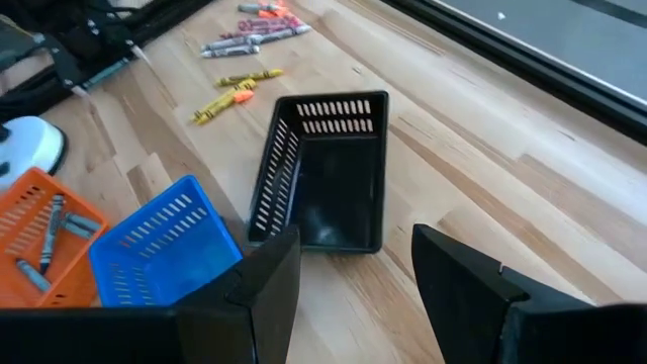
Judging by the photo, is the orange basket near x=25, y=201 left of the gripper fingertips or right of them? Left.
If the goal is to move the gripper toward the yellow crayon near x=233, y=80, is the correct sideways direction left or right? Left.
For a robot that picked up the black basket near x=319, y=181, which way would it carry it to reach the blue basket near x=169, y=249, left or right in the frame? Left.
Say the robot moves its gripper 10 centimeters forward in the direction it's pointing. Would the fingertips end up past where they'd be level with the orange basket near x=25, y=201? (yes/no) No.
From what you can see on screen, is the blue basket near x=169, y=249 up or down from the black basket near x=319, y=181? Down.
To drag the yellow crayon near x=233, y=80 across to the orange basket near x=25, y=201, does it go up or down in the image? Down.
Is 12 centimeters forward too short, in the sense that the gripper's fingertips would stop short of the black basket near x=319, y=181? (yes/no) Yes.
